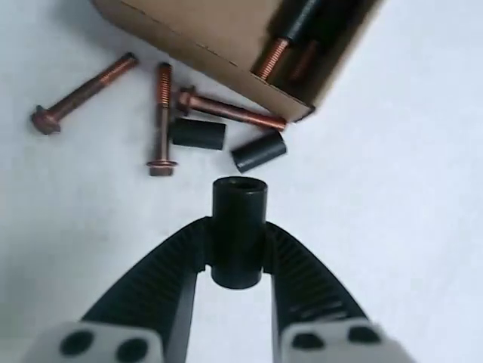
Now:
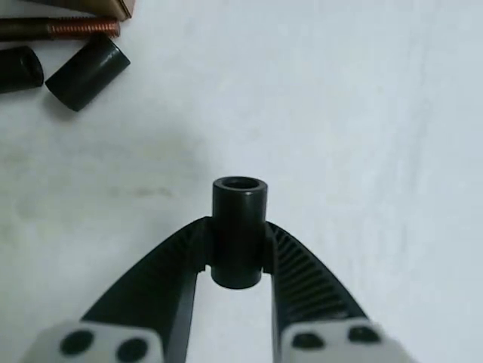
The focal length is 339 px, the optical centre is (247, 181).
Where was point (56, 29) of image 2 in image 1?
[249, 119]
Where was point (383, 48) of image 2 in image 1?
[449, 188]
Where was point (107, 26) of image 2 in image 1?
[280, 125]
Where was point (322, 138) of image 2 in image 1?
[391, 235]
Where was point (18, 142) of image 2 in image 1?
[193, 177]
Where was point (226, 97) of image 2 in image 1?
[336, 189]
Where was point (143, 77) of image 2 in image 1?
[287, 160]
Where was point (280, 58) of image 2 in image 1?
[380, 174]
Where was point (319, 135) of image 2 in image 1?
[389, 233]
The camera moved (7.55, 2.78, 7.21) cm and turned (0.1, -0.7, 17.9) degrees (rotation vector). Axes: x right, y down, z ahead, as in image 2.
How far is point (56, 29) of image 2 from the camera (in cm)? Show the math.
In image 1: (249, 119)
Lens distortion: small
With the camera's turn undone = (249, 119) rotated by (-0.1, 0.7, -17.9) degrees = (234, 121)
Shift in x = 234 - 56 = 178 px
Pixels from centre = 234 - 247 = -13 px
Depth = (focal length * move right - pixels from centre * move ahead) / shift = (339 * 7.55 - (-13) * 7.21) / 178 = (2559.45 - (-93.73)) / 178 = 2653.18 / 178 = 14.9 cm
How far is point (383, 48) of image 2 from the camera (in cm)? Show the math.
In image 1: (449, 188)
Lens distortion: small
With the camera's turn undone = (449, 188) rotated by (-0.1, 0.7, -17.9) degrees = (447, 125)
Shift in y = 125 - 48 = 77 px
Pixels from centre = 125 - 181 = -56 px
Depth = (focal length * move down - pixels from centre * move ahead) / shift = (339 * 2.78 - (-56) * 7.21) / 77 = (942.42 - (-403.76)) / 77 = 1346.18 / 77 = 17.5 cm
